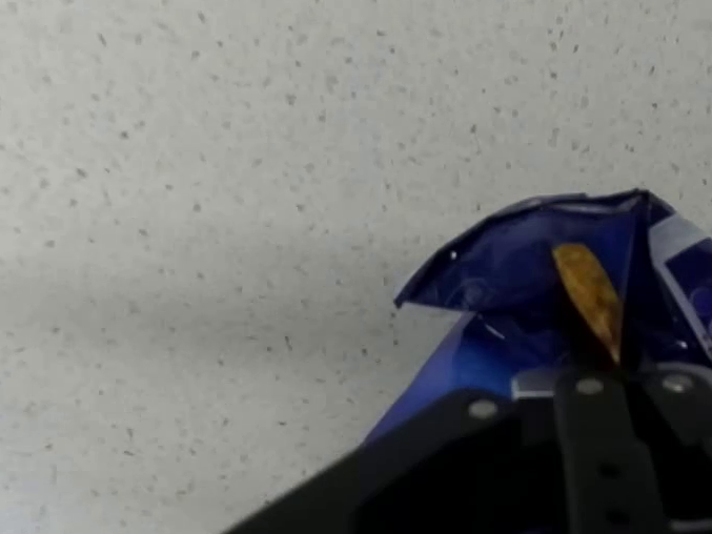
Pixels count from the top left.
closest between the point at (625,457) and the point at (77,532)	the point at (625,457)
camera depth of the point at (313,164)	10.7 in
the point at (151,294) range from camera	11.2 in
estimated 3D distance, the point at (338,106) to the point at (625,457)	7.5 in
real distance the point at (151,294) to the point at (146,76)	3.0 in
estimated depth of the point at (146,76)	10.2 in
